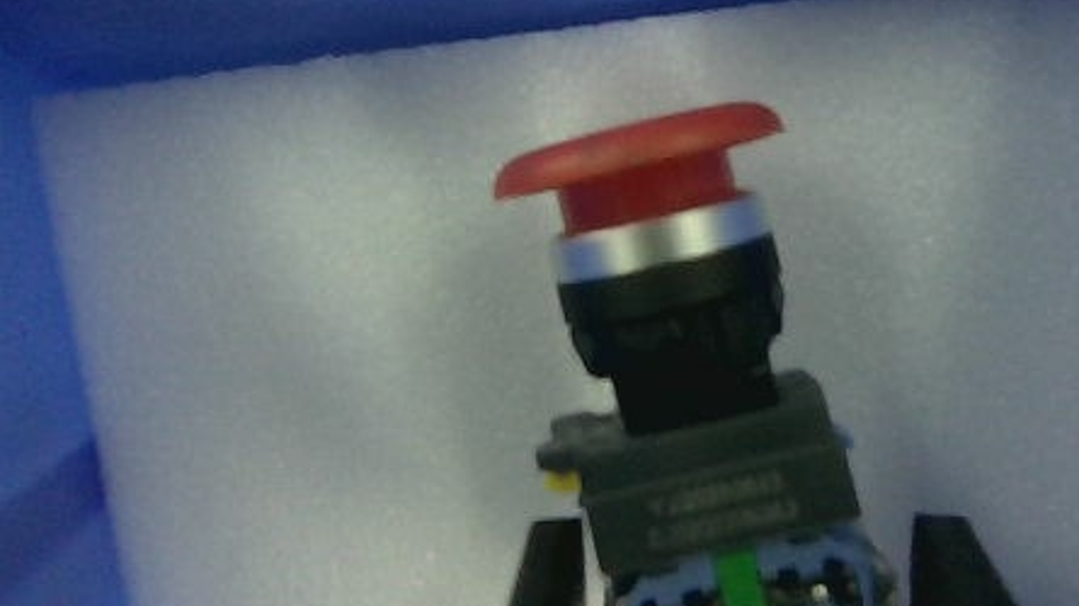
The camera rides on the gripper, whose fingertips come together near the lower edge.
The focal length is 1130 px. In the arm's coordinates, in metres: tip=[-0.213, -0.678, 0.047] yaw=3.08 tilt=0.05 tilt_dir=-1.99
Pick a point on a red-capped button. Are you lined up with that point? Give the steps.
Red-capped button: pixel (675, 326)
Where the gripper would land: (747, 582)
Gap right in the picture ≈ -0.010 m
Gap up in the picture ≈ 0.039 m
Picture right, in the arm's axes = (cos(yaw), sin(yaw)) = (cos(3.08), sin(3.08)) = (-0.998, 0.062)
Picture up, in the arm's axes = (-sin(yaw), cos(yaw)) = (-0.062, -0.998)
Move = gap right * picture right + gap up * picture up = -0.010 * (-0.998, 0.062) + 0.039 * (-0.062, -0.998) = (0.008, -0.040) m
Target = tip + move = (-0.213, -0.678) + (0.008, -0.040) = (-0.205, -0.718) m
Length of the move = sqrt(0.008^2 + (-0.040)^2) = 0.041 m
Lined up (within 0.02 m)? 0.041 >= 0.02, so no
